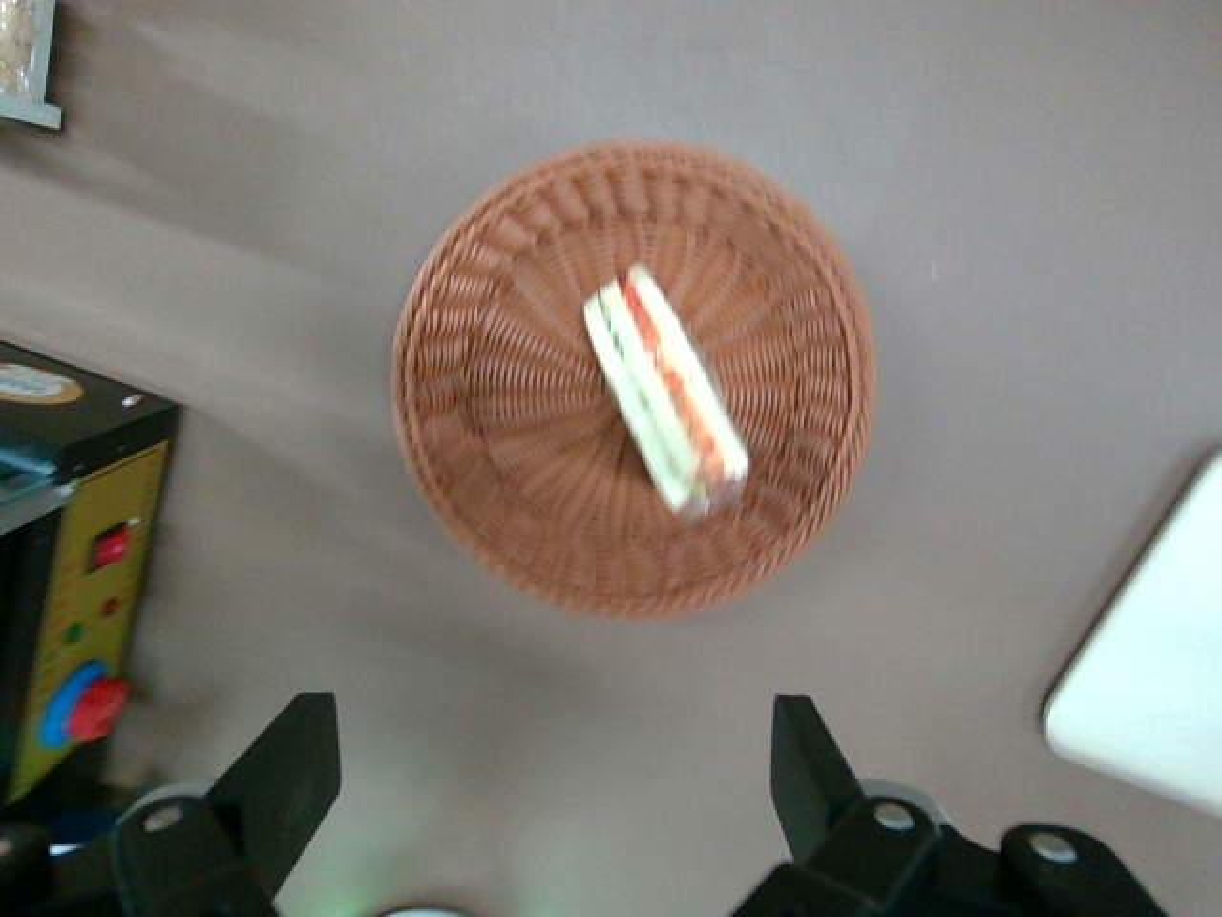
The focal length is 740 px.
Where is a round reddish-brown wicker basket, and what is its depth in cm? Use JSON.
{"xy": [497, 421], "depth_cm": 49.5}
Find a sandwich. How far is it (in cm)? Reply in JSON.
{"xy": [663, 392], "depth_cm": 40.8}
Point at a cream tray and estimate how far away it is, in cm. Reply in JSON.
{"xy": [1156, 669], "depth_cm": 56.2}
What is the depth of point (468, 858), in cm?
61.3
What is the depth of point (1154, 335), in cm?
49.3
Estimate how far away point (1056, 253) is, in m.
0.477
